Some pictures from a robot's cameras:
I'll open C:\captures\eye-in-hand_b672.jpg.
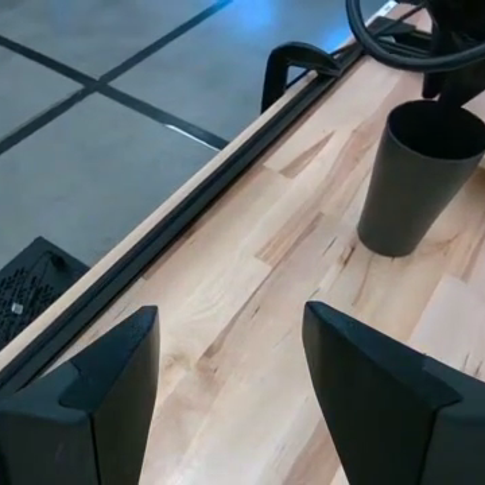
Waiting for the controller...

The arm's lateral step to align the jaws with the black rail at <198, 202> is 0.1 cm to the left.
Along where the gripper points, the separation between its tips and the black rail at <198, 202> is 35.4 cm.
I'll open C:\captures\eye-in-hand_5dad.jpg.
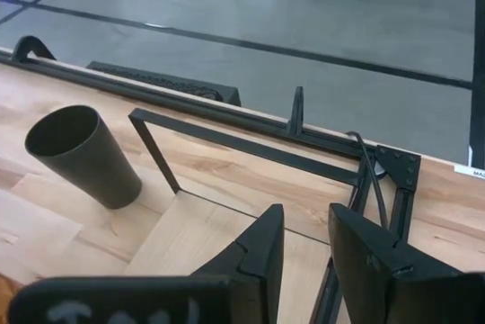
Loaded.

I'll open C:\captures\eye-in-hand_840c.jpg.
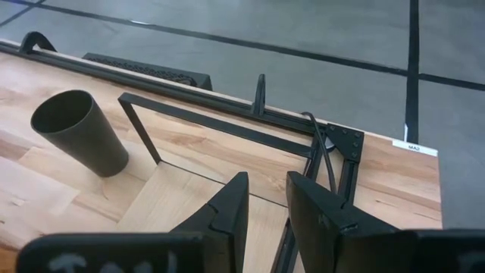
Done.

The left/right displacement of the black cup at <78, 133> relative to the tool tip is 21.8 cm to the left.
